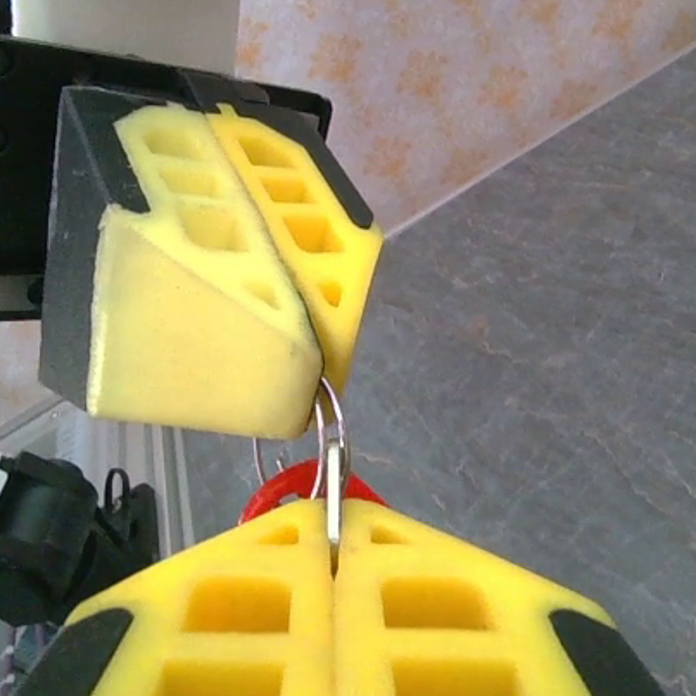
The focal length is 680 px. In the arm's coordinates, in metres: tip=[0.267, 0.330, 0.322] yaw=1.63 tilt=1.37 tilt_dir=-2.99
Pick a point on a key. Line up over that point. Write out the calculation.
Key: at (332, 477)
Going straight down, the gripper lands at: (341, 535)
Error right in the image ~ 0.003 m
Error up in the image ~ 0.003 m
Image right, in the arm's axes = (cos(yaw), sin(yaw)) = (cos(1.63), sin(1.63)) = (-0.059, 0.998)
Image up, in the arm's axes = (-sin(yaw), cos(yaw)) = (-0.998, -0.059)
Move = error right * image right + error up * image up = 0.003 * (-0.059, 0.998) + 0.003 * (-0.998, -0.059) = (-0.003, 0.003) m
Target = tip + move = (0.267, 0.330) + (-0.003, 0.003) = (0.264, 0.333) m
Length of the move = sqrt((-0.003)**2 + 0.003**2) = 0.004 m
Already lined up (within 0.02 m)? 0.004 < 0.02, so yes
